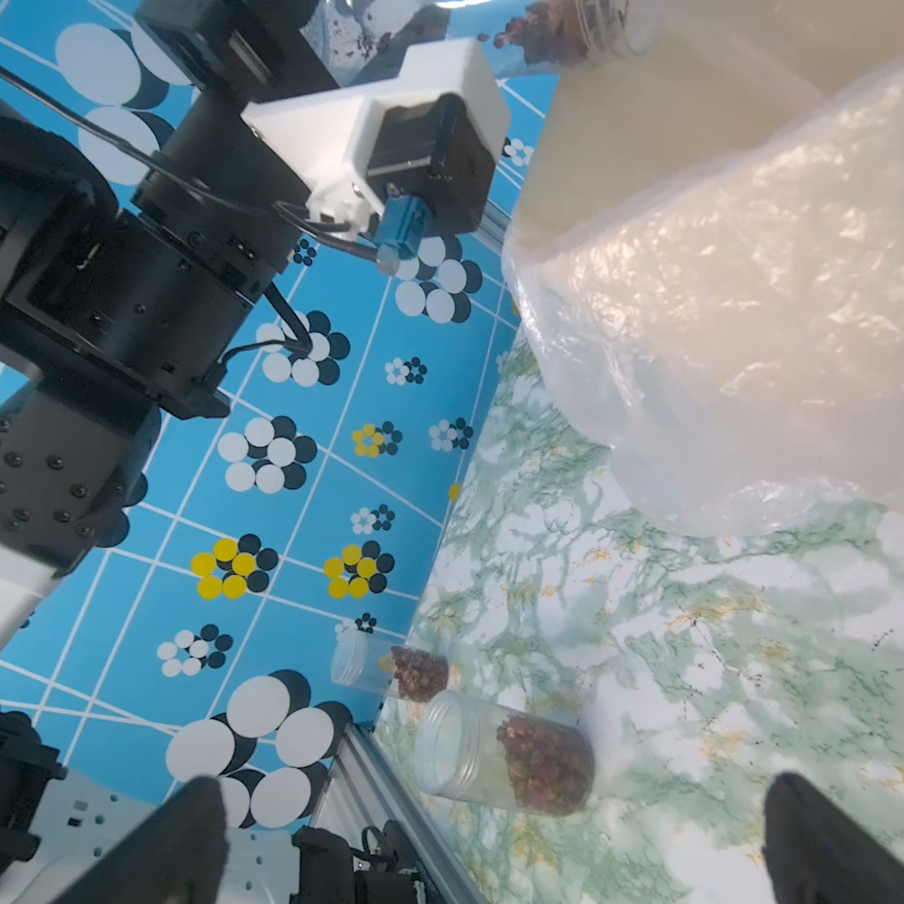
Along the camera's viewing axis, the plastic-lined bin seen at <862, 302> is 0.107 meters out.
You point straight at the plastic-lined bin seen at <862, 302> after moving 0.072 meters to the right and 0.070 meters up.
